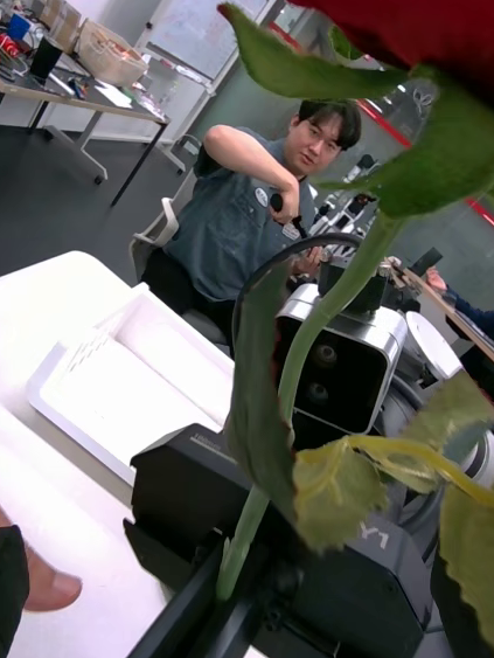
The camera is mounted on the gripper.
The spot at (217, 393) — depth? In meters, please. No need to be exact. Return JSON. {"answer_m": 0.82}
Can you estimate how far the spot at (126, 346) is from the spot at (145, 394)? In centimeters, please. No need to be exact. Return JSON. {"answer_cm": 10}
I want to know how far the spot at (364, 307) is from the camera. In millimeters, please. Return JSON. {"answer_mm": 154}
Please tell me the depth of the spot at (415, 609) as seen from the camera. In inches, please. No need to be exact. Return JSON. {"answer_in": 6}
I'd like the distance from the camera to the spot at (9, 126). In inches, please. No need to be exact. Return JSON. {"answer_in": 121}
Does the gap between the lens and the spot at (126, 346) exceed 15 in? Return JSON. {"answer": true}
